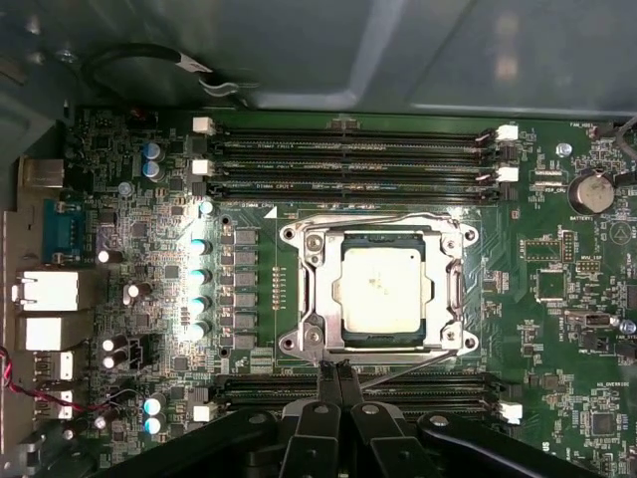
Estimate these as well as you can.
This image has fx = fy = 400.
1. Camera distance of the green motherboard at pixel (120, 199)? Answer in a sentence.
Looking through the camera, the green motherboard at pixel (120, 199) is about 7.9 inches away.
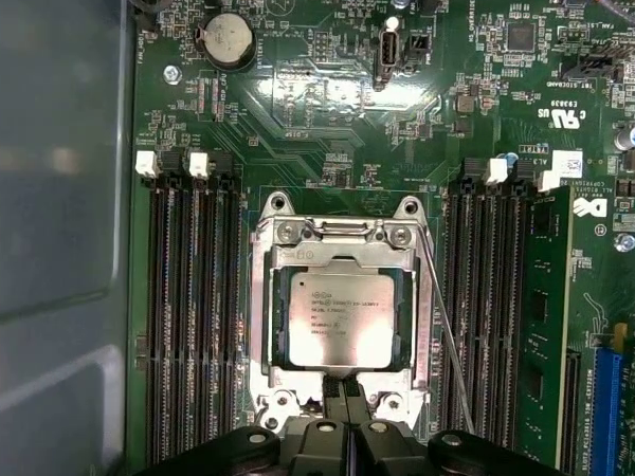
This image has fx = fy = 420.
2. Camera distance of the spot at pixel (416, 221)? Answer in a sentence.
Looking through the camera, the spot at pixel (416, 221) is about 6.8 inches away.
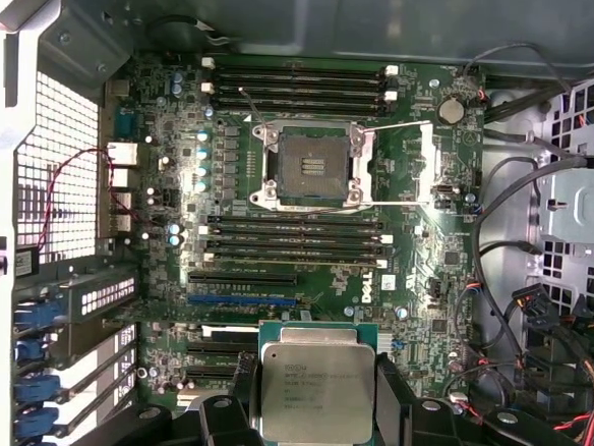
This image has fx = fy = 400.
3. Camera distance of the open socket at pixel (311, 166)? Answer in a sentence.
Looking through the camera, the open socket at pixel (311, 166) is about 13.3 inches away.
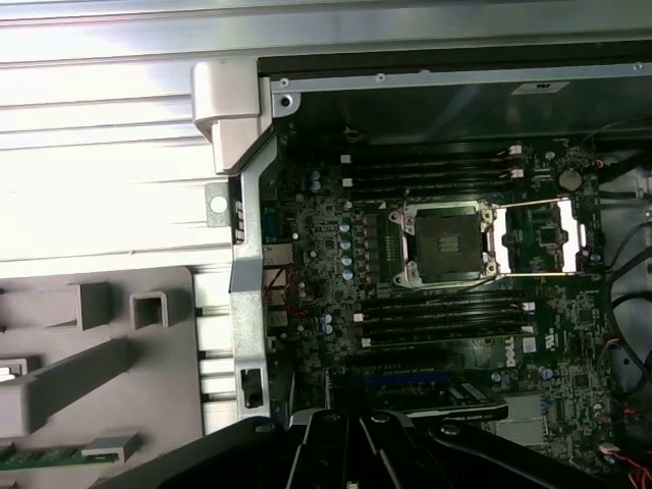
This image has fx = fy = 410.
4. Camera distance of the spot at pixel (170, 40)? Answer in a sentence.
Looking through the camera, the spot at pixel (170, 40) is about 14.6 inches away.
